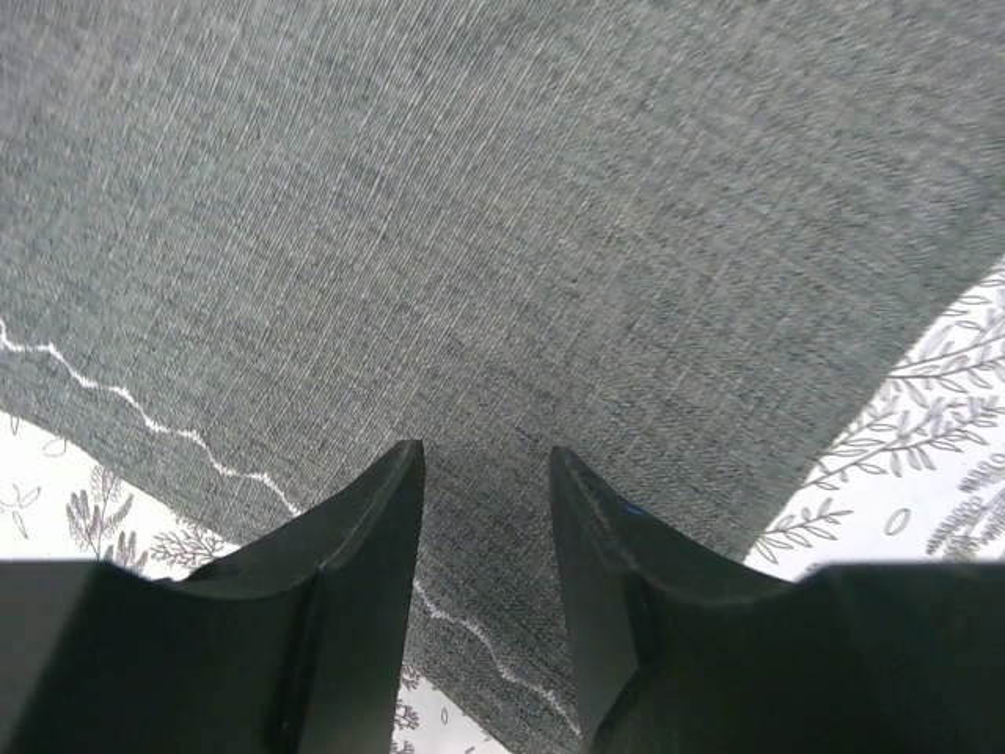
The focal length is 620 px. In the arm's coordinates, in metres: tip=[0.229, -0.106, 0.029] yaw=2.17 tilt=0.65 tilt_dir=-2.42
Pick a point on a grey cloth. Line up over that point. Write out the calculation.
Grey cloth: pixel (647, 236)
Spot straight below the gripper: (488, 444)
Error right in the picture ~ 0.037 m
Error up in the picture ~ 0.052 m
Picture right, in the arm's axes = (cos(yaw), sin(yaw)) = (cos(2.17), sin(2.17)) = (-0.564, 0.826)
Picture up, in the arm's axes = (-sin(yaw), cos(yaw)) = (-0.826, -0.564)
Move = error right * picture right + error up * picture up = 0.037 * (-0.564, 0.826) + 0.052 * (-0.826, -0.564) = (-0.064, 0.001) m
Target = tip + move = (0.229, -0.106) + (-0.064, 0.001) = (0.165, -0.105) m
Length of the move = sqrt((-0.064)**2 + 0.001**2) = 0.064 m
Lined up before the move (within 0.02 m)? 0.064 >= 0.02, so no
